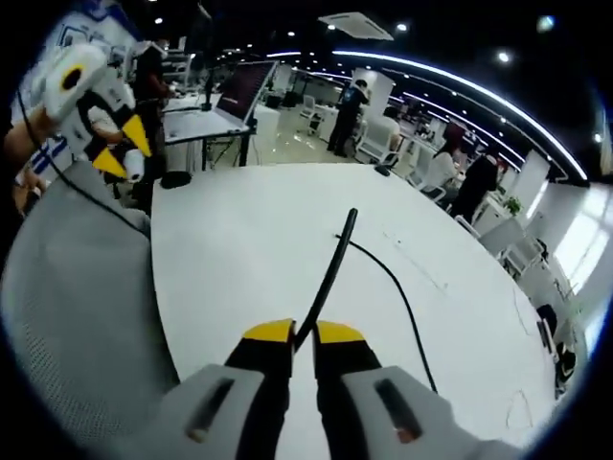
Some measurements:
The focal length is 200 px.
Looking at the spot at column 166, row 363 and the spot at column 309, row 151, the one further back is the spot at column 309, row 151.
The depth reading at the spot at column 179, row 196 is 46 centimeters.
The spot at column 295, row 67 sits 458 centimeters from the camera.
